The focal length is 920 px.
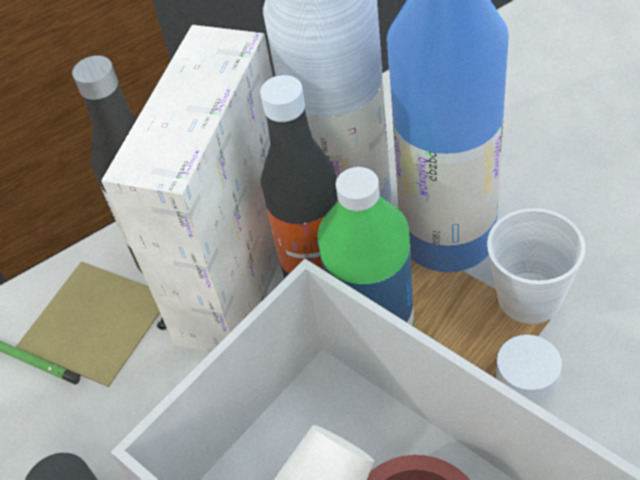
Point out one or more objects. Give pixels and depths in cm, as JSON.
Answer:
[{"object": "bottle", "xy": [368, 244], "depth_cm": 66.9}, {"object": "box", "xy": [201, 187], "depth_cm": 65.2}]

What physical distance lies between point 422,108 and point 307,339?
21.4cm

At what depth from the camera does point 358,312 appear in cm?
68.4

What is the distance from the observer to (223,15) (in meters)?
2.606

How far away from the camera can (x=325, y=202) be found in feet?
2.369

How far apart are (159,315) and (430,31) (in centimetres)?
36.5

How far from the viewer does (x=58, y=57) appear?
1.799m

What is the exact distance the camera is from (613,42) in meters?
0.987

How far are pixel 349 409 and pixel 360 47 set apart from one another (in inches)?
11.37

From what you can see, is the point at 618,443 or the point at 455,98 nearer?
the point at 455,98

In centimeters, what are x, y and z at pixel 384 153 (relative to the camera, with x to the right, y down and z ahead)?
(5.7, -7.7, 81.6)

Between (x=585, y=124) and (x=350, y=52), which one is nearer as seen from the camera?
(x=350, y=52)

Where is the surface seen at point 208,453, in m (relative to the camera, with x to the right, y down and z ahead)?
(-0.087, 0.166, 0.715)

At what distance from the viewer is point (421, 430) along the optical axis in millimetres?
731

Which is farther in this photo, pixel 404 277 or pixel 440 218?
pixel 440 218

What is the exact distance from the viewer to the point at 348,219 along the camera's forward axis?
0.665 m

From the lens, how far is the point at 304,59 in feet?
2.295

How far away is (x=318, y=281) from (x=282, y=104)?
13.8cm
